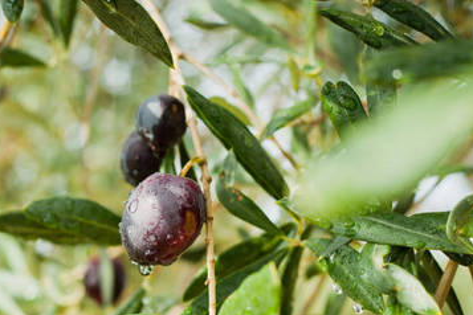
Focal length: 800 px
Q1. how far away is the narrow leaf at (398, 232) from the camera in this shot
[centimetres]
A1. The narrow leaf at (398, 232) appears at a camera distance of 17.5cm.

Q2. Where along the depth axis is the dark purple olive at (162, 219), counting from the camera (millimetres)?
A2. The camera is separated from the dark purple olive at (162, 219) by 185mm.

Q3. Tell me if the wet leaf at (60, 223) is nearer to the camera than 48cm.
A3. Yes

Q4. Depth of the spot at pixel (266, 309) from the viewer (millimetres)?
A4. The spot at pixel (266, 309) sits 152mm from the camera.

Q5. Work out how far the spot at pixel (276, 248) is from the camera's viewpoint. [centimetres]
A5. The spot at pixel (276, 248) sits 23.1cm from the camera.

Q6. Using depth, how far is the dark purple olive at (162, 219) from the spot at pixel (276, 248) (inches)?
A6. The dark purple olive at (162, 219) and the spot at pixel (276, 248) are 2.3in apart.

